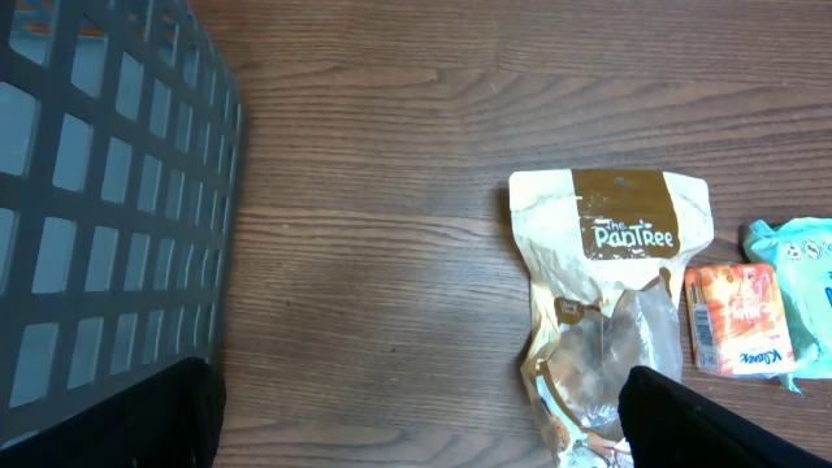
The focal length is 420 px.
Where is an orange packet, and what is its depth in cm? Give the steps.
Pixel: (737, 319)
Endpoints: (731, 265), (746, 377)
Size in pixels = sqrt((746 - 731)**2 + (377 - 265)**2) = 113 px
Real size ~ 7.6 cm
Distance from the camera = focal length * real size / size in pixels = 420 * 7.6 / 113 = 28.2 cm
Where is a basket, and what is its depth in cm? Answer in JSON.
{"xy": [105, 195], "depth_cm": 16.8}
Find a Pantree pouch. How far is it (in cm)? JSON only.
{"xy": [611, 261], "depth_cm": 27.4}
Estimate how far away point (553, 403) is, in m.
0.271
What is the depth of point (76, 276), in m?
0.155
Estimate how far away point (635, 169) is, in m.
0.303
